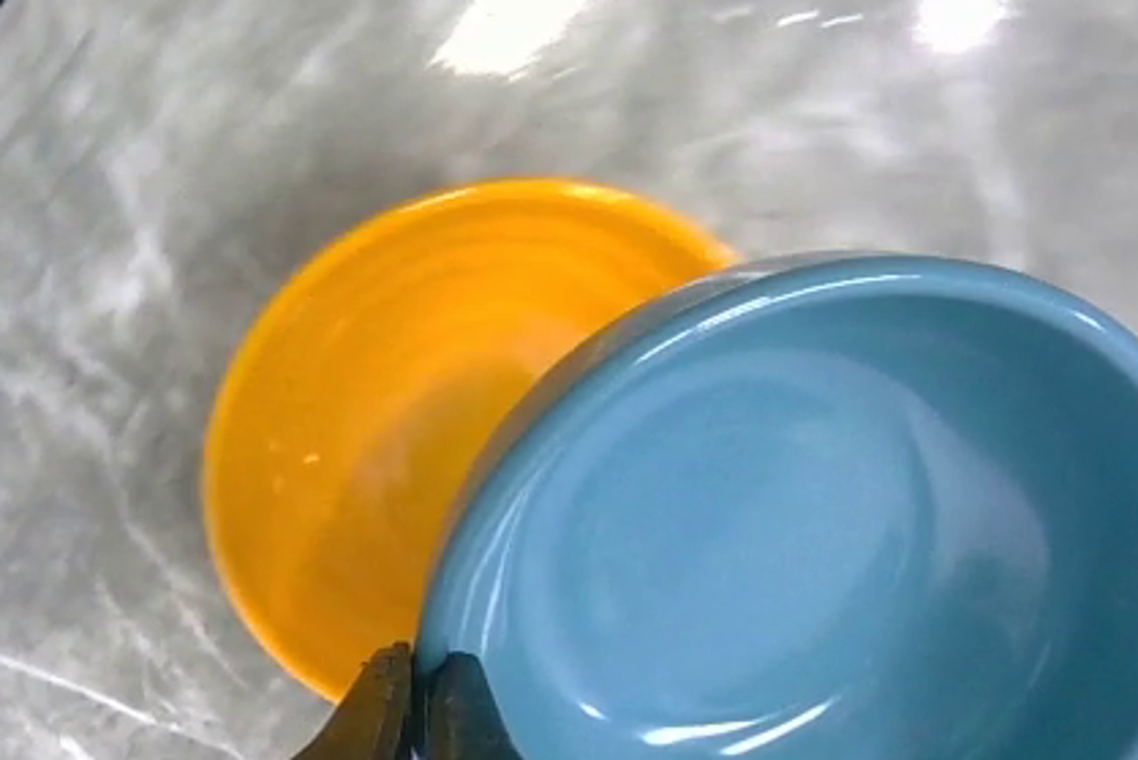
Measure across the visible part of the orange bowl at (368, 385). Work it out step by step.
True size ≈ 10.8 cm
Edge pixels: (232, 598), (584, 182)
Size in pixels = √((584 − 232)² + (598 − 182)²) = 545 px
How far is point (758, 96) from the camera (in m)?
0.246
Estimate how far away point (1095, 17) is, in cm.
25.2
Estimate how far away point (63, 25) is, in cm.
21.2
